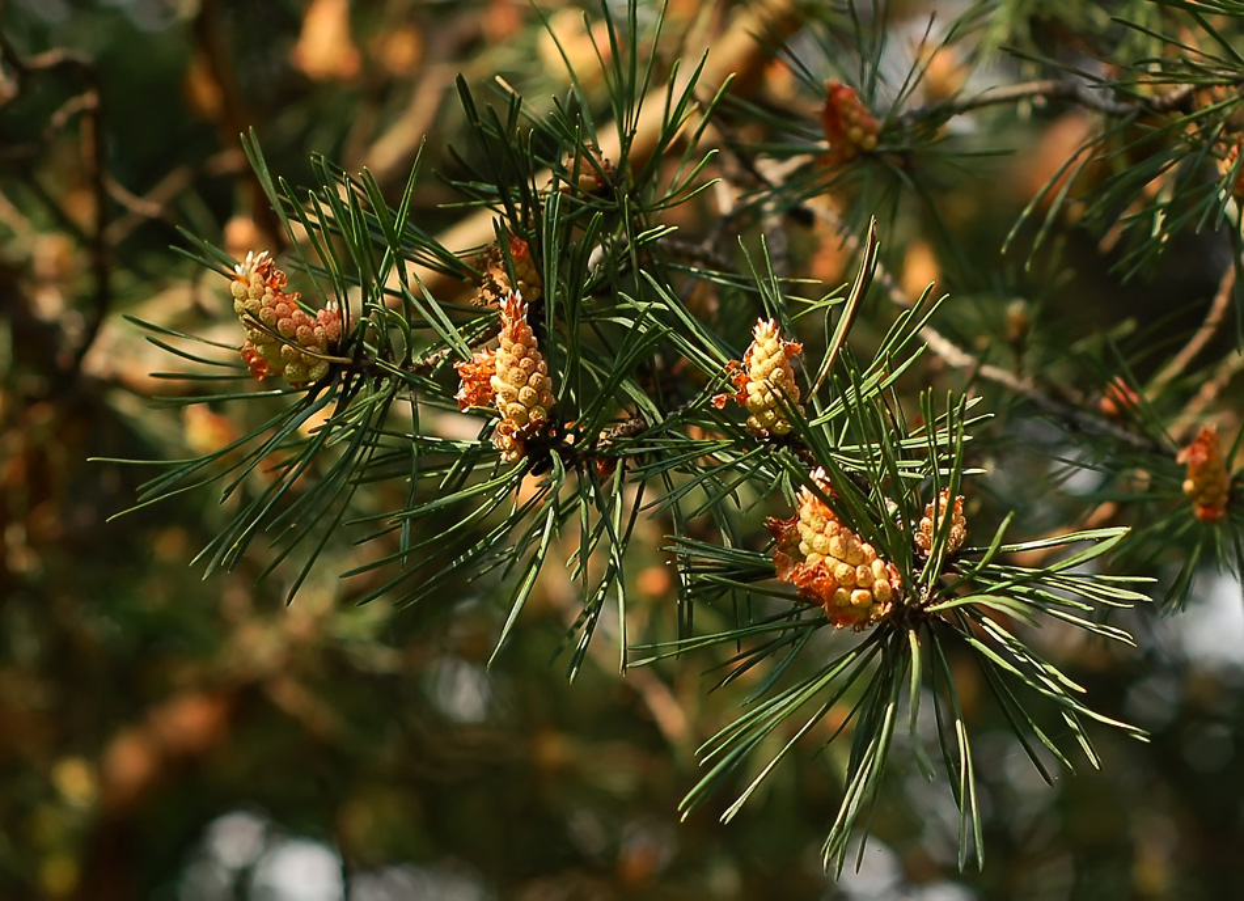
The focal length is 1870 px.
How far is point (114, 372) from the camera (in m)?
0.598
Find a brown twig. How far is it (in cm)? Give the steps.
Pixel: (1200, 334)
Edges: (1151, 397), (1235, 261)
Apparent span = sqrt((1235 - 1151)^2 + (397 - 261)^2) = 160 px
Physical span: about 3.9 cm
Distance from the camera = focal length * physical span / apparent span = 1870 * 3.9 / 160 = 45.6 cm
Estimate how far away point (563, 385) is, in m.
0.300
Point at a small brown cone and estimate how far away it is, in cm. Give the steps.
Pixel: (519, 383)
Edges: (516, 292), (520, 459)
Apparent span = sqrt((520 - 516)^2 + (459 - 292)^2) = 167 px
Physical span: about 2.6 cm
Distance from the camera = focal length * physical span / apparent span = 1870 * 2.6 / 167 = 29.1 cm
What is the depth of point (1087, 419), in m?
0.438
